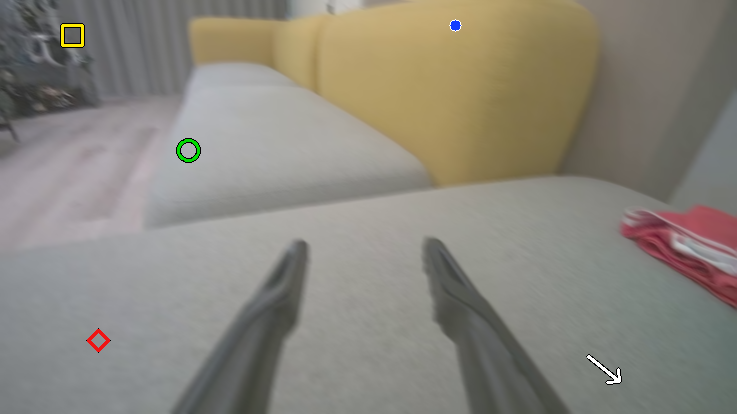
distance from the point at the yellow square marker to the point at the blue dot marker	3562mm
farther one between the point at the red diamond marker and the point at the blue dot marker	The point at the blue dot marker
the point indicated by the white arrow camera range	185mm
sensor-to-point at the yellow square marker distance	2466mm
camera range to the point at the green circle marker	588mm
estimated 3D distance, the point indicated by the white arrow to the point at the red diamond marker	358mm
